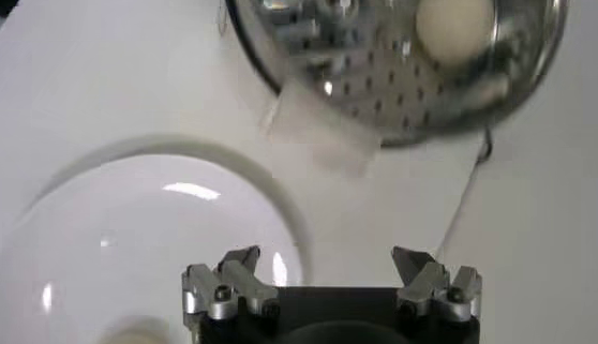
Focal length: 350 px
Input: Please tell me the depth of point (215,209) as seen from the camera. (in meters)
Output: 0.407 meters.
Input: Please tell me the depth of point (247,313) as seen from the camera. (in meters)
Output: 0.149 meters.
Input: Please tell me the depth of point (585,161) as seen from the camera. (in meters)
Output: 0.592 meters.
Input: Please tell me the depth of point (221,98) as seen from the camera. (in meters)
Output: 0.419 meters.
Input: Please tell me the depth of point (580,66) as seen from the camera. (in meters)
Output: 0.593 meters.
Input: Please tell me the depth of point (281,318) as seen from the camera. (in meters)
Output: 0.144 meters.
